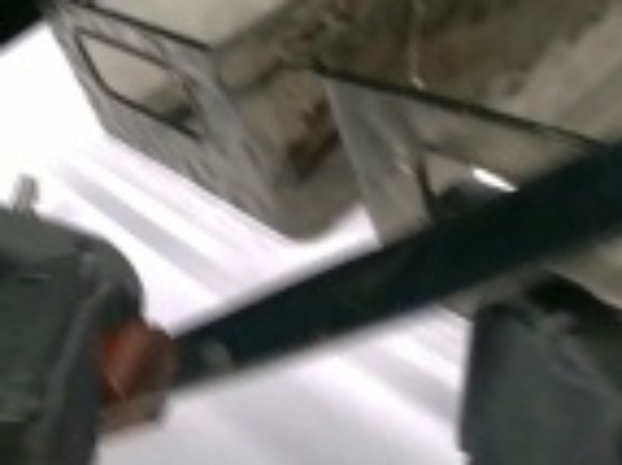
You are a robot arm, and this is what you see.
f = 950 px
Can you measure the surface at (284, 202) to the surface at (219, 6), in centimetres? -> ~16.6 cm
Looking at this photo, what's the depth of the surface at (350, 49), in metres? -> ~0.255 m
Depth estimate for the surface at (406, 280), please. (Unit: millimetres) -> ~97 mm
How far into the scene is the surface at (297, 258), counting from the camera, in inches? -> ~12.2 in
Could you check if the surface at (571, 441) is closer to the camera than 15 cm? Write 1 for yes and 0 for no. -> 1
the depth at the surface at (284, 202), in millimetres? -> ~305 mm
